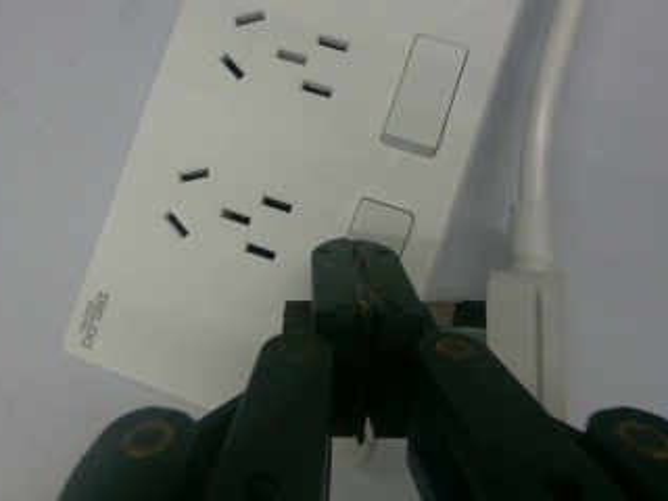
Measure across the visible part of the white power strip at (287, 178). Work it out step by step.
Actual size ~ 8.4 cm
Opposite edges: (139, 127), (445, 232)
Size in the image = sqrt((445 - 139)**2 + (232 - 127)**2) = 324 px
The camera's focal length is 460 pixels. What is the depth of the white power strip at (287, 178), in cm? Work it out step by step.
Depth = focal length * actual size / size in the image = 460 * 8.4 / 324 = 11.9 cm
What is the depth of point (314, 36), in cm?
11.7
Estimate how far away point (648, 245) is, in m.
0.128
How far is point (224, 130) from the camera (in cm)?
11.8
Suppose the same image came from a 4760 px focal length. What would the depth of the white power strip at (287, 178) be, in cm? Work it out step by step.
Depth = focal length * actual size / size in the image = 4760 * 8.4 / 324 = 123.4 cm
